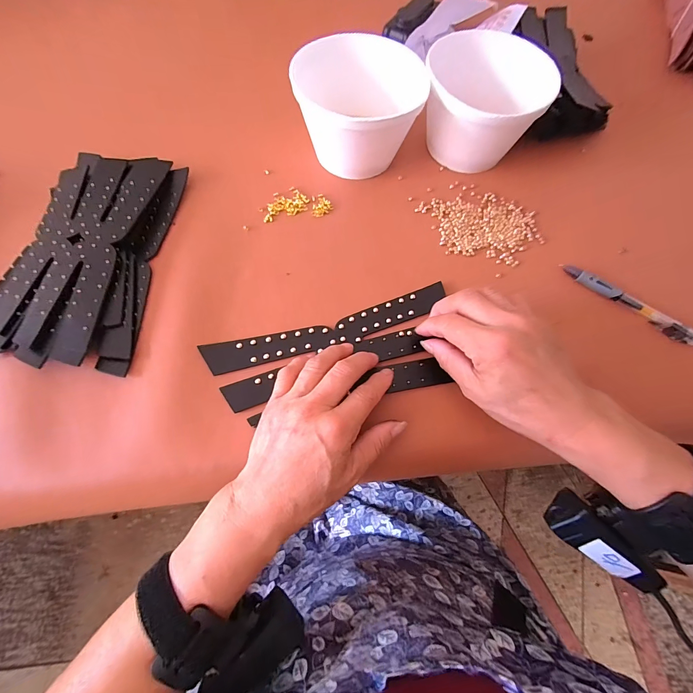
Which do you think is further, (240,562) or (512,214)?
(512,214)

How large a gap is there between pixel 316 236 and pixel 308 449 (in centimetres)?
21.7

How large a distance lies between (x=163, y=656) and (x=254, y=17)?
84.7 cm

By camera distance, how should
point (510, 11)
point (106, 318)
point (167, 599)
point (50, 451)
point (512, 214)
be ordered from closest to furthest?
point (167, 599) → point (50, 451) → point (106, 318) → point (512, 214) → point (510, 11)

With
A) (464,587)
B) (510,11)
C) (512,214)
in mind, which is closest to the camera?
(464,587)

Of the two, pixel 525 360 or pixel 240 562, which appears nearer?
pixel 240 562

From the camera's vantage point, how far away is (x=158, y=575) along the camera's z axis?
0.195 metres

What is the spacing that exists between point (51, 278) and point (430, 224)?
1.144ft

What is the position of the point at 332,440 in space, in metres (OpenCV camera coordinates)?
(-0.009, 0.058, 0.211)

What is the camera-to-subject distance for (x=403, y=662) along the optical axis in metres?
0.158

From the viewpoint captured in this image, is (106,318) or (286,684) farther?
(106,318)

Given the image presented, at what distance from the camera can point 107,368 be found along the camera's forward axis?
0.272m

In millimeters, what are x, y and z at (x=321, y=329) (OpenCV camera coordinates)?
(-22, -15, 298)

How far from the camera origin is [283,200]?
0.355 metres

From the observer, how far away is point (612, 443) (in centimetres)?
20.5

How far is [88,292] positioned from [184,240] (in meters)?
0.093

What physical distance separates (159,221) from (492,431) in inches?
14.37

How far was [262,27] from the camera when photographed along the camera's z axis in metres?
0.599

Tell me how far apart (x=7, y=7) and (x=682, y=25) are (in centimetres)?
99.3

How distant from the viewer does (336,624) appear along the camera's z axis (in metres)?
0.260

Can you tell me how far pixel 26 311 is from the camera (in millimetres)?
278

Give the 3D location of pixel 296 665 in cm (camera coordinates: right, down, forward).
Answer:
(-3.2, 20.0, 21.3)

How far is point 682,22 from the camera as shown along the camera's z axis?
462 mm
